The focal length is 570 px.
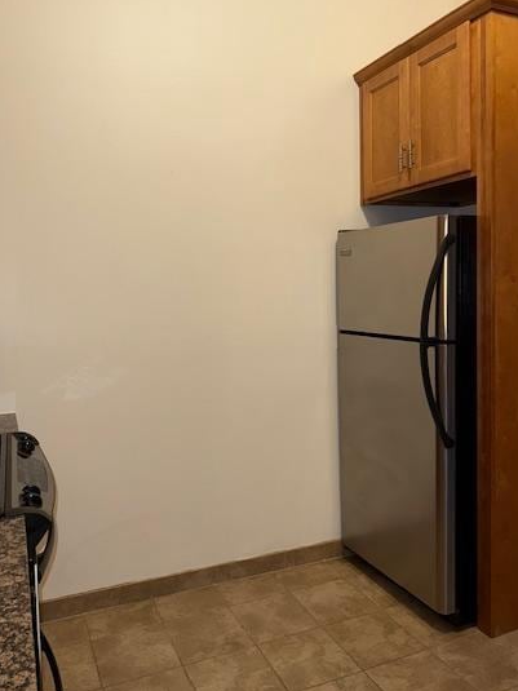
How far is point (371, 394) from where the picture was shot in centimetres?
258

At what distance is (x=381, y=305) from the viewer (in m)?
2.45

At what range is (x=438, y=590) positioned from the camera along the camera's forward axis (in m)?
2.25

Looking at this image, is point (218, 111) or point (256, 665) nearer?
point (256, 665)

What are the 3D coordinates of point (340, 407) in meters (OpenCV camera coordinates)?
(0.40, 0.30, 2.83)

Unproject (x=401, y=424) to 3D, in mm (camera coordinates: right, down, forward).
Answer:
(587, 325, 2408)

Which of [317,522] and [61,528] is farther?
[317,522]

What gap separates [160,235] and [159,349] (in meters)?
0.49

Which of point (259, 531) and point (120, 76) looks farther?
point (259, 531)

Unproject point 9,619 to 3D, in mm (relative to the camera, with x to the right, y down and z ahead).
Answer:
(-354, 388, 818)

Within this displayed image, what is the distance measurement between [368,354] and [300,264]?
0.54 metres

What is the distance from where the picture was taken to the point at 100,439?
244 centimetres

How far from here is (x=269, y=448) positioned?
275cm

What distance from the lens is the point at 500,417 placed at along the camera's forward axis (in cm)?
217

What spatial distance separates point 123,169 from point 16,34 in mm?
639

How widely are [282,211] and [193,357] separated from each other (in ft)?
2.62

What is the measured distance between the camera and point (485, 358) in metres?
2.15

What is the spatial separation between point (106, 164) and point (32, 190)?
12.4 inches

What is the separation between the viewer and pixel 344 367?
2.76m

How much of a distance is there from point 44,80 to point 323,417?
1936 millimetres

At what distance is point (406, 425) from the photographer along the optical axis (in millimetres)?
2377
